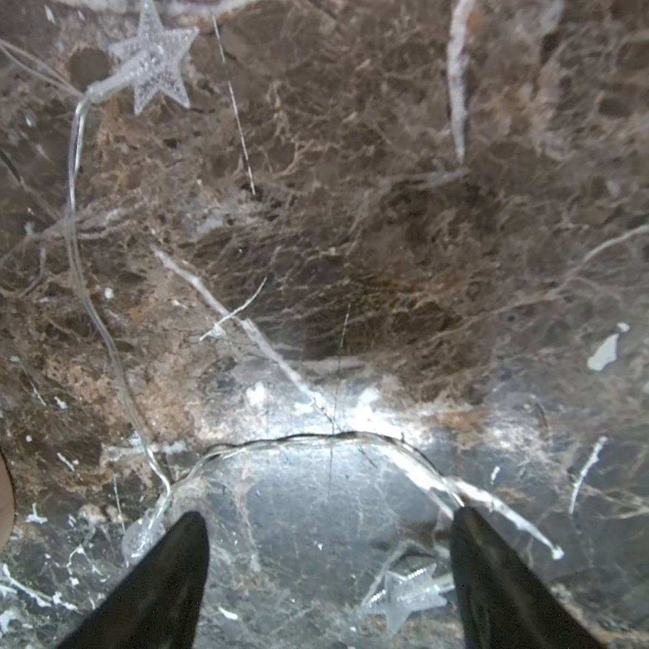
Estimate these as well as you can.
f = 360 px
> how far forward must the claw go to be level with the silver star at (148, 55)
In m, please. Reply in plain English.
In the pointing direction, the distance still to close between the jaws and the silver star at (148, 55) is 0.077 m.
> What left/right and up/down correction puts the silver star at (148, 55) dead ahead of the jaws in m? Reply in plain English.
The gripper is lined up with the silver star at (148, 55) once it moves 0.059 m to the left and 0.107 m up.
